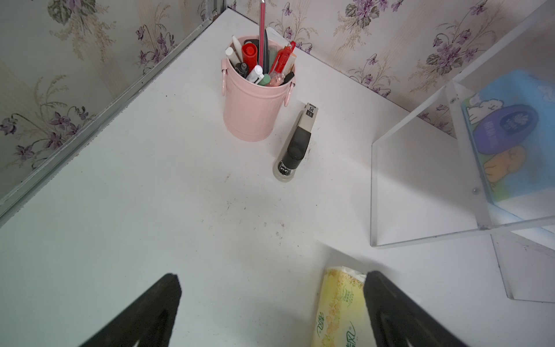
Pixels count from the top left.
Along the gripper's forward direction, how far do the fingertips have left to the pink pen cup?
The approach depth from the fingertips to the pink pen cup is about 0.207 m.
Compute the lateral displacement of the pink pen cup from the center of the fingertips.
The left/right gap between the gripper fingers and the pink pen cup measures 0.027 m left.
